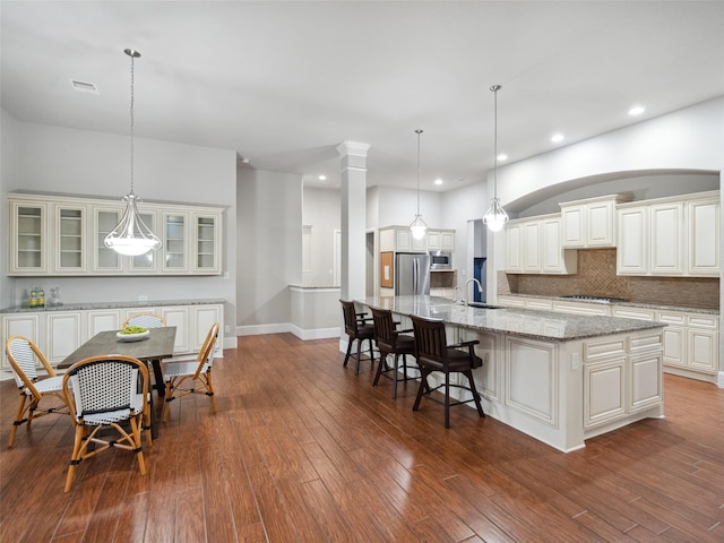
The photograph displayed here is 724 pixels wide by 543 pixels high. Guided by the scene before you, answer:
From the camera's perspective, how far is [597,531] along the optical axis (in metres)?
1.90

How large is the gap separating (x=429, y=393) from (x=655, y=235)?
3.73m

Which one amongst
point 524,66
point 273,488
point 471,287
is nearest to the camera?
point 273,488

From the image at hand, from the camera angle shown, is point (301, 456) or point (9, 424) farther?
point (9, 424)

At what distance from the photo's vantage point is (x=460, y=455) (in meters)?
2.67

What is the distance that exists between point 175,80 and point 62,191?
8.96 feet

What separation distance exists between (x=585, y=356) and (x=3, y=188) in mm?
6526

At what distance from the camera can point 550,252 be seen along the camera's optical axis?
6.17m

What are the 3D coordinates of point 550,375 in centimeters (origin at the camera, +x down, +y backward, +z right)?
(79, -278, 145)

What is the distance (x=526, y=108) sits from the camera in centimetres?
429

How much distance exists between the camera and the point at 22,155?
187 inches

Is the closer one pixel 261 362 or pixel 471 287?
pixel 261 362

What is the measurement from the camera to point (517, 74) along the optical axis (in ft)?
11.6

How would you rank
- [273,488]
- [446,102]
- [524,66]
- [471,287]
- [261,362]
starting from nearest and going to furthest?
[273,488], [524,66], [446,102], [261,362], [471,287]

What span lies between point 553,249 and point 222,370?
5539 millimetres

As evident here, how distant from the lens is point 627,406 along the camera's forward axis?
307 centimetres

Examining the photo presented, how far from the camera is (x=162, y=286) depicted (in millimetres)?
5512

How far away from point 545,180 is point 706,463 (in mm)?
4466

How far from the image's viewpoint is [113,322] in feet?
15.9

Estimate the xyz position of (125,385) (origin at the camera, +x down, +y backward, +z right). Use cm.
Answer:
(76, -242, -158)

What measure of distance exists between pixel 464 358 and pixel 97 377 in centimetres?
279

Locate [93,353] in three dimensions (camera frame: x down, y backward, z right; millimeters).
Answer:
(650, -2871, -2131)

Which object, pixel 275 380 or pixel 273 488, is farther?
pixel 275 380
